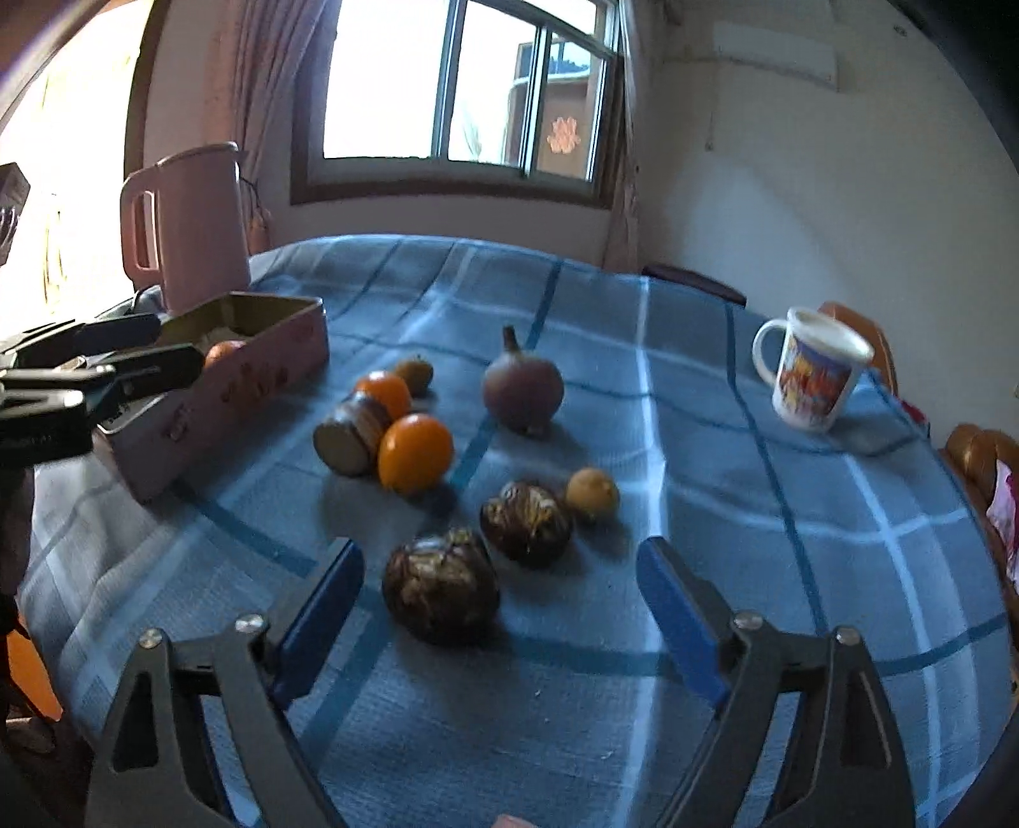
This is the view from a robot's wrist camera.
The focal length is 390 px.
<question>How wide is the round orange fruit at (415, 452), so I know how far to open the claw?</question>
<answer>Approx. 3.4 centimeters.</answer>
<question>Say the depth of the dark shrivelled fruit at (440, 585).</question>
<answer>Approx. 12.1 centimeters.</answer>
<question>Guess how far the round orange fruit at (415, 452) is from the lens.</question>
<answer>Approx. 17.4 centimeters.</answer>
